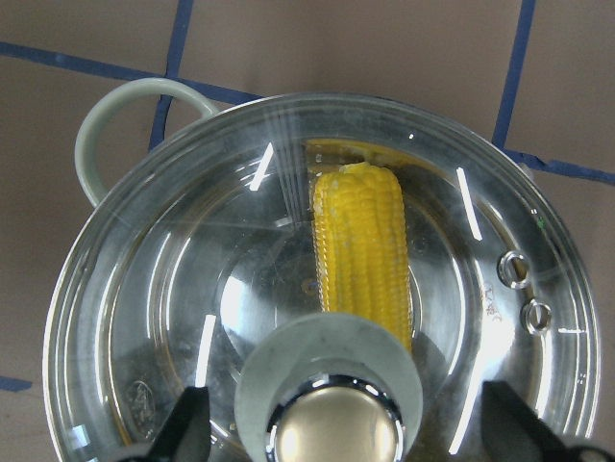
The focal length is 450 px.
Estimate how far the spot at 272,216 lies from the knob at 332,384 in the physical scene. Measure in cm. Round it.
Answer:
15 centimetres
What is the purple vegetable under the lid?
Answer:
The vegetable under the lid is yellow, not purple, and it looks like corn.
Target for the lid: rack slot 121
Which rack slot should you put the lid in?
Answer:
You should put the lid in rack slot 121.
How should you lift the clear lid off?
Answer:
By its knob, straight up
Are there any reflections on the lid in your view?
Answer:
Yes, bright streaks of light reflect off the shiny lid.
